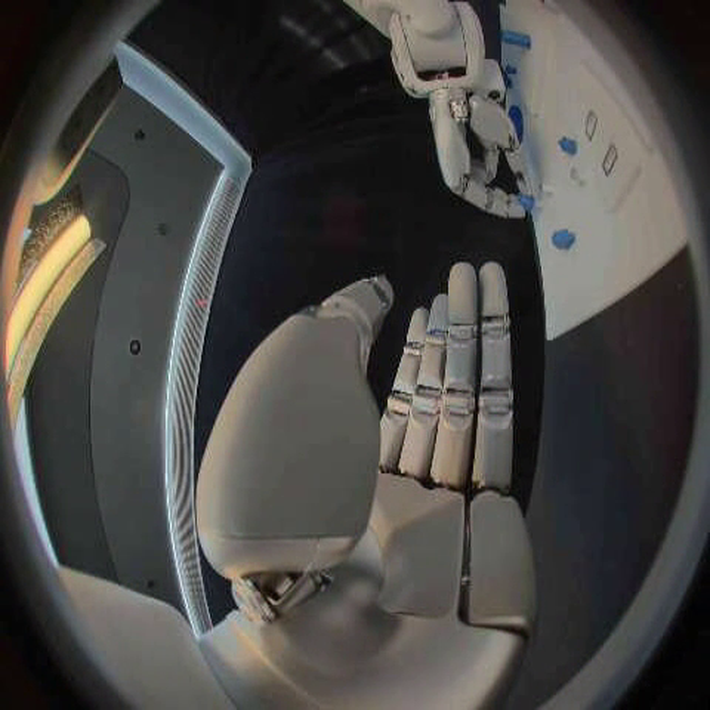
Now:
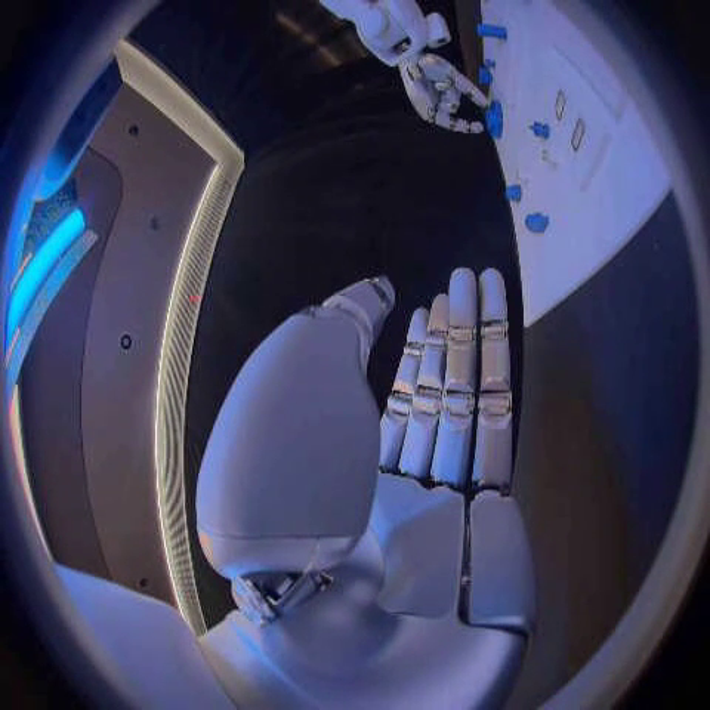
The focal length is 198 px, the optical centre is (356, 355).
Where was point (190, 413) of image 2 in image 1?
[199, 416]
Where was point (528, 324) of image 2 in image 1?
[551, 338]
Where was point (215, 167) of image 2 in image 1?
[222, 171]
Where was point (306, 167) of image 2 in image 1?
[316, 171]
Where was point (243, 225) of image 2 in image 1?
[252, 229]
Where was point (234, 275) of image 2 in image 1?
[244, 280]
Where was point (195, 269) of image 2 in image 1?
[204, 274]
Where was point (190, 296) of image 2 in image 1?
[198, 301]
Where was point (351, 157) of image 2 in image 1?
[361, 161]
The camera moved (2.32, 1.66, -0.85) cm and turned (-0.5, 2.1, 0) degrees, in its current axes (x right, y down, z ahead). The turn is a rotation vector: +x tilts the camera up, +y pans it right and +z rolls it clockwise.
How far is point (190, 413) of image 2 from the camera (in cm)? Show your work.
Match in image 1: (199, 416)
Lens distortion: too large to triangulate
Depth ≈ 111.3 cm
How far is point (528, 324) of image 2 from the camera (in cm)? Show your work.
Match in image 1: (551, 338)
Lens distortion: too large to triangulate
Depth ≈ 22.7 cm
